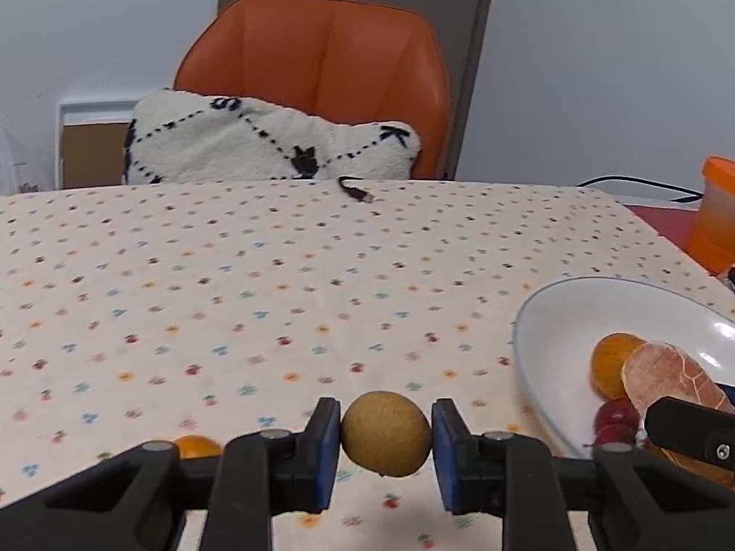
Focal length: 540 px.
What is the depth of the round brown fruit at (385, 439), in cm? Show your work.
Actual span ≈ 2.4 cm
Edge pixels: (382, 476), (390, 392)
Span in the image = sqrt((390 - 382)^2 + (476 - 392)^2) = 84 px
Distance = focal length * actual span / span in the image = 540 * 2.4 / 84 = 15.4 cm
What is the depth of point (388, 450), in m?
0.143
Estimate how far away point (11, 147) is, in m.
1.214
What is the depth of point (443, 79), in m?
0.846
